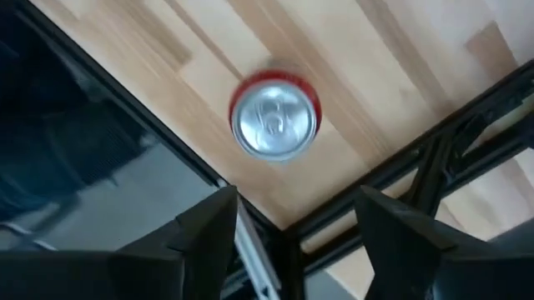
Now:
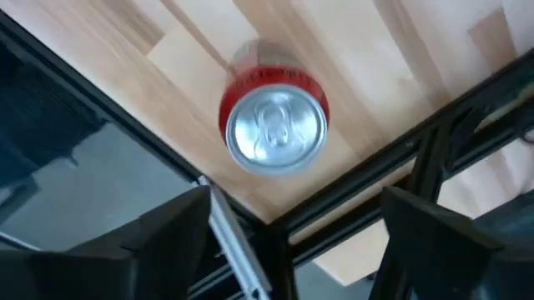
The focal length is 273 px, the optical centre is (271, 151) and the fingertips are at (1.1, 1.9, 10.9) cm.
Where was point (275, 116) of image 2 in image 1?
[271, 108]
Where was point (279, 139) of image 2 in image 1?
[276, 129]
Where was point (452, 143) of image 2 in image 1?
[454, 150]
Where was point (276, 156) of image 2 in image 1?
[275, 144]
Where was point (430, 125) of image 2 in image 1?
[435, 133]
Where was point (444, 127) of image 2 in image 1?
[447, 135]
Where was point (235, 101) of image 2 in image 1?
[238, 97]
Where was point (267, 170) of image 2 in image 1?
[268, 157]
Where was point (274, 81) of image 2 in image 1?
[269, 77]
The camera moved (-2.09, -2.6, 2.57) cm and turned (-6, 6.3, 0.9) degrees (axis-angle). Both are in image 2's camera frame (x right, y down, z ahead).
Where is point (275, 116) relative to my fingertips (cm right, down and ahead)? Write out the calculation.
In image 1: (271, 108)
Lens distortion: small
Corrected for the turn = (271, 108) rotated by (6, -6.3, -0.9) degrees = (240, 78)
Parallax in y = 78 - 116 = -38 px
Pixels from centre = 78 - 151 = -73 px
Depth = (focal length · move down - pixels from centre · move ahead) / parallax = (273 · (-2.6) - (-73) · 2.57) / (-38) = (-709.8 - (-187.61)) / (-38) = -522.19 / (-38) = 13.7 cm
Right of the camera = (x - centre x) · depth / focal length = (275 - 271) · 13.7 / 273 = 0.2 cm
Down from the camera = (y - centre y) · depth / focal length = (116 - 151) · 13.7 / 273 = -1.8 cm
From the fingertips = (right, down, depth) - fingertips = (0.2, -1.8, 13.7) - (1.1, 1.9, 10.9) = (-0.9, -3.7, 2.8) cm
Would the fingertips close on that exact spot? no
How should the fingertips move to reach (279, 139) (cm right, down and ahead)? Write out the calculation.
In image 1: (276, 129)
Lens distortion: small
Corrected for the turn = (276, 129) rotated by (6, -6.3, -0.9) degrees = (245, 100)
Parallax in y = 100 - 139 = -39 px
Pixels from centre = 100 - 151 = -51 px
Depth = (focal length · move down - pixels from centre · move ahead) / parallax = (273 · (-2.6) - (-51) · 2.57) / (-39) = (-709.8 - (-131.07)) / (-39) = -578.73 / (-39) = 14.8 cm
Right of the camera = (x - centre x) · depth / focal length = (279 - 271) · 14.8 / 273 = 0.4 cm
Down from the camera = (y - centre y) · depth / focal length = (139 - 151) · 14.8 / 273 = -0.7 cm
From the fingertips = (right, down, depth) - fingertips = (0.4, -0.7, 14.8) - (1.1, 1.9, 10.9) = (-0.7, -2.6, 3.9) cm
Would the fingertips close on that exact spot? no
